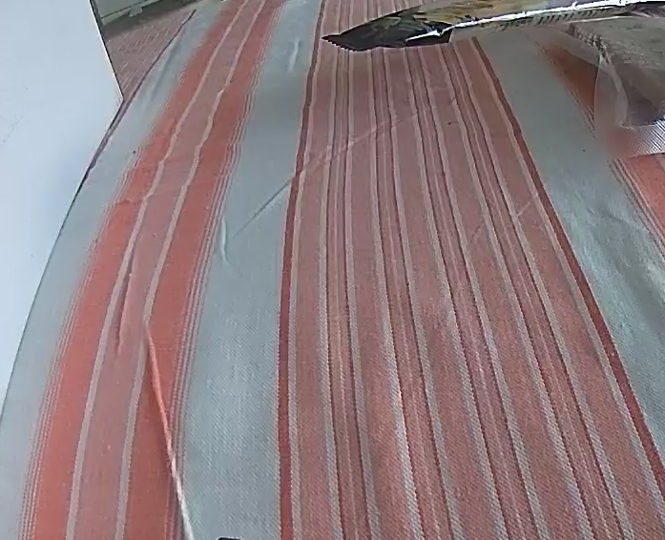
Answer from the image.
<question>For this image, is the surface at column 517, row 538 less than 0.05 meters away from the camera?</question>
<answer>No.</answer>
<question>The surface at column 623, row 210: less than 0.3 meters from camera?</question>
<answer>Yes.</answer>
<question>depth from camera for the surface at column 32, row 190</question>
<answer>In this image, the depth of the surface at column 32, row 190 is roughly 0.230 meters.</answer>
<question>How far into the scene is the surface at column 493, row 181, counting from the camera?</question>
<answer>Seen from the camera, the surface at column 493, row 181 lies at a depth of 0.189 meters.</answer>
